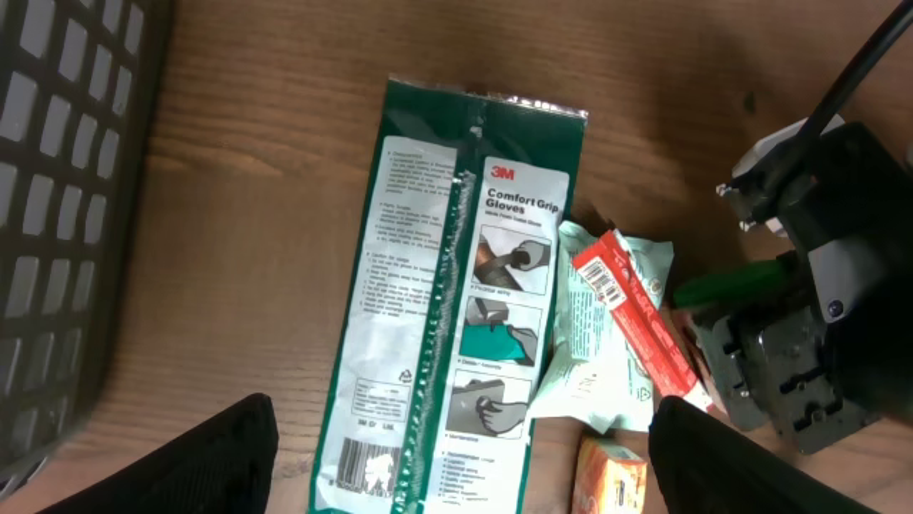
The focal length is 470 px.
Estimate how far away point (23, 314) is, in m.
0.20
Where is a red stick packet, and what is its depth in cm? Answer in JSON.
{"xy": [604, 266], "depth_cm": 28.4}
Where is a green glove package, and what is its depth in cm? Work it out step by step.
Location: (422, 450)
Edges: (350, 293), (549, 327)
Size in the image = √((549 - 350)² + (327 - 293)²) = 202 px
Real size ≈ 13.2 cm
Distance = focal length · real size / size in the image = 470 · 13.2 / 202 = 30.7 cm
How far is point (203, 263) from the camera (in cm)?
30.0
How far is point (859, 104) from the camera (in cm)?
35.5
